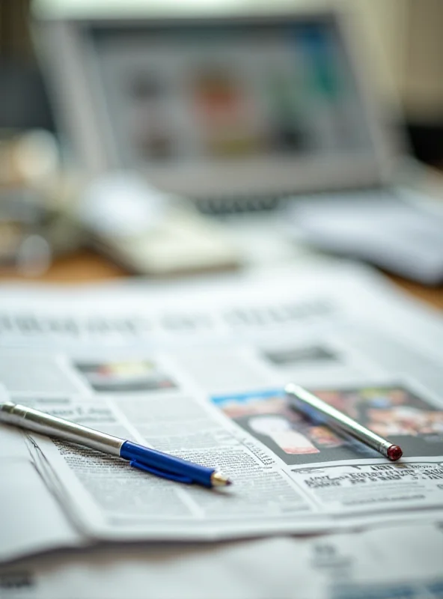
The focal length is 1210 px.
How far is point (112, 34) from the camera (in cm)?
132.4
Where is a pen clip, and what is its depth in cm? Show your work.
Position in the image: (161, 472)
Opposite edges: (129, 463), (192, 482)
Apparent size = √((192 - 129)² + (482 - 463)²) = 66 px
Physical size ≈ 3.7 cm
Distance = focal length · physical size / apparent size = 1210 · 3.7 / 66 = 67.8 cm
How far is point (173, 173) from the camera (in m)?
1.32
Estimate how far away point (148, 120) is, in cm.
131.4
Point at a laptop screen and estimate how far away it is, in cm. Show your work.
Position in the image: (229, 92)
Opposite edges: (101, 85), (359, 99)
Apparent size = √((359 - 101)² + (99 - 85)²) = 258 px
Physical size ≈ 29.5 cm
Distance = focal length · physical size / apparent size = 1210 · 29.5 / 258 = 138.4 cm
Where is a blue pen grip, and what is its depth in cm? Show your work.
Position in the image: (166, 463)
Opposite edges: (120, 448), (210, 478)
Apparent size = √((210 - 120)² + (478 - 448)²) = 95 px
Physical size ≈ 5.3 cm
Distance = focal length · physical size / apparent size = 1210 · 5.3 / 95 = 67.5 cm
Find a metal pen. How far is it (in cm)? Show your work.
Position in the image: (338, 420)
Opposite edges: (284, 388), (401, 456)
Apparent size = √((401 - 284)² + (456 - 388)²) = 135 px
Physical size ≈ 8.3 cm
Distance = focal length · physical size / apparent size = 1210 · 8.3 / 135 = 74.4 cm
